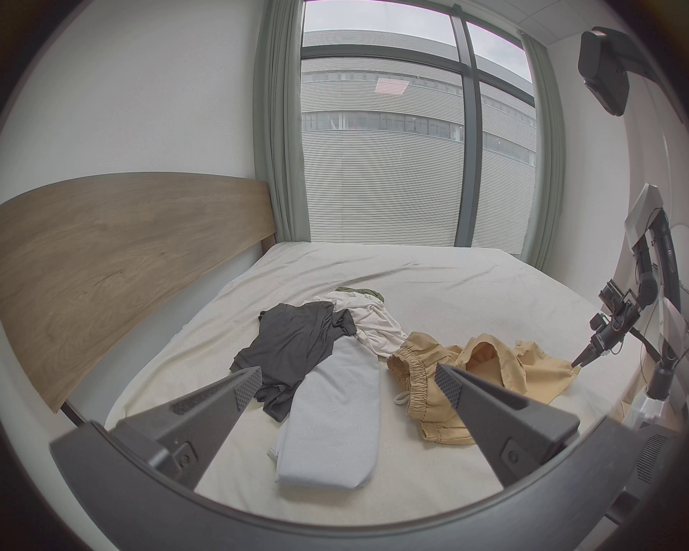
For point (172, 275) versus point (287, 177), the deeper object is point (287, 177).
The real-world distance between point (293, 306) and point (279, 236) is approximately 97.3 cm.
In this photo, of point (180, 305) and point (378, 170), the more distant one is point (378, 170).
